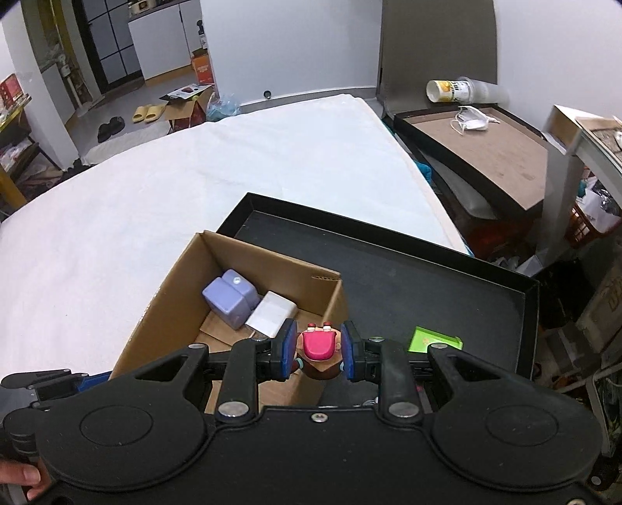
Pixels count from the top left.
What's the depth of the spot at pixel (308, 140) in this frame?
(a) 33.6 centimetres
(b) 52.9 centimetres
(b) 52.9 centimetres
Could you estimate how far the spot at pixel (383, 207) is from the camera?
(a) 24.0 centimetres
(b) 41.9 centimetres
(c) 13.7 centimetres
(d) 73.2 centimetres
(b) 41.9 centimetres
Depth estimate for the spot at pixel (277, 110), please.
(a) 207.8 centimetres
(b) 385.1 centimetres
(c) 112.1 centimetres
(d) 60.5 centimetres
(d) 60.5 centimetres
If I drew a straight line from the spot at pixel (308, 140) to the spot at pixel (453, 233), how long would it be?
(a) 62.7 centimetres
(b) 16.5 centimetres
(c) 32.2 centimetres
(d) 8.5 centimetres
(c) 32.2 centimetres
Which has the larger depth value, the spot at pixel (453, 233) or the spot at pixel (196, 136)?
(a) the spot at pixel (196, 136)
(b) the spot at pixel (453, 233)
(a) the spot at pixel (196, 136)
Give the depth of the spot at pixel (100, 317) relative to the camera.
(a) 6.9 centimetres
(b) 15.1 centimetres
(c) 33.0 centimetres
(c) 33.0 centimetres
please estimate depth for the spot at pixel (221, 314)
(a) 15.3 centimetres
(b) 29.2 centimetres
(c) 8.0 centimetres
(b) 29.2 centimetres
